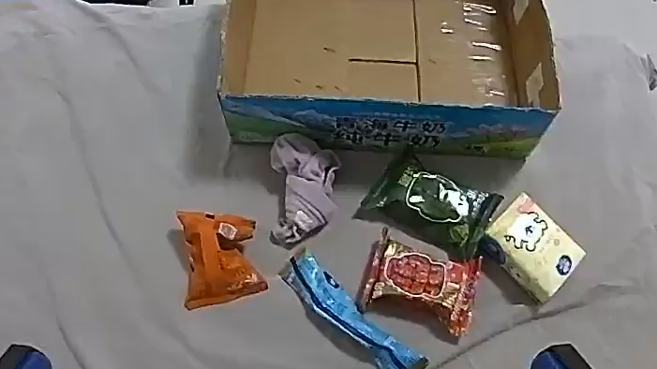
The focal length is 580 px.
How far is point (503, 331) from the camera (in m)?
0.48
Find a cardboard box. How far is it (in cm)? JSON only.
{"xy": [361, 31], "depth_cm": 60.2}
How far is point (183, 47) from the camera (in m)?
0.62
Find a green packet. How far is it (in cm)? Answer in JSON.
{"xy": [434, 208], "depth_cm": 51.5}
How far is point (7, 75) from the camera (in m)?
0.61
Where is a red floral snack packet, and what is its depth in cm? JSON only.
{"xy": [397, 272], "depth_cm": 50.1}
